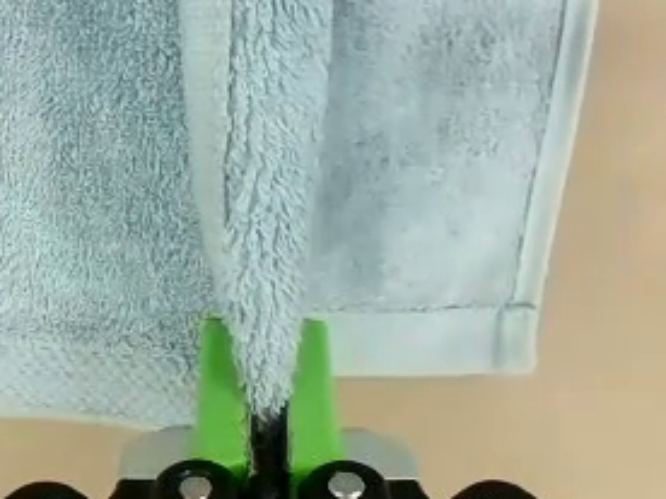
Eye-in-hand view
Is the spot at (254, 345) in excess of 100mm from the lens? Reply YES or NO. Answer: YES
The spot at (602, 239) — depth? Give it in mm. Just the number. Answer: 210
How far back from the lens is the spot at (433, 266)? Give it in mm. Just the number. Answer: 202
Would you say the spot at (37, 394) is behind the spot at (254, 295), depth-wise, from the camera's view? Reply YES or NO. Answer: YES
Estimate, in the real 3D scene, the distance from the spot at (392, 100) to the spot at (602, 239). Give it in mm. Just the number. Answer: 67
Is the separation between the spot at (380, 141) and the camera under 80mm? Reply YES or NO. Answer: NO
